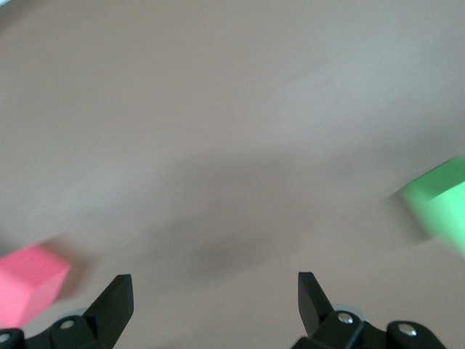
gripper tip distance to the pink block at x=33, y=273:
29.0 centimeters.
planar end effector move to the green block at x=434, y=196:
Right: 18.9 centimeters, then up: 3.1 centimeters.
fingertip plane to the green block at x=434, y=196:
8.5 centimeters.
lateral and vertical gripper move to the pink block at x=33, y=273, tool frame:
Left: 22.8 centimeters, then down: 7.6 centimeters.
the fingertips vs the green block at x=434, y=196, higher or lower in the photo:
Lower.
